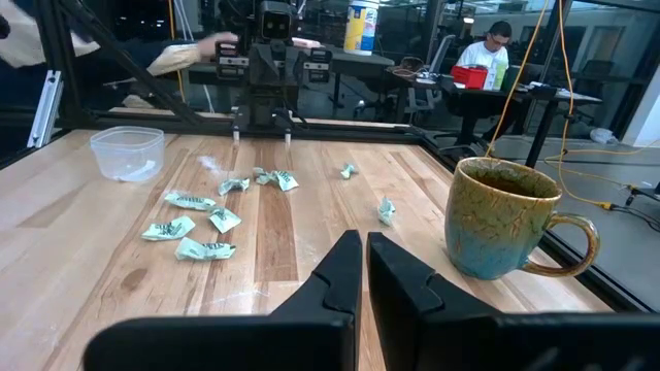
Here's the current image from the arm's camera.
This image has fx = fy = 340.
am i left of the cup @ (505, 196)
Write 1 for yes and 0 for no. 1
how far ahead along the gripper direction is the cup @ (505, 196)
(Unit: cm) 18.1
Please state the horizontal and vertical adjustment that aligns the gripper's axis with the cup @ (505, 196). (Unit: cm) right 14.2 and down 5.6
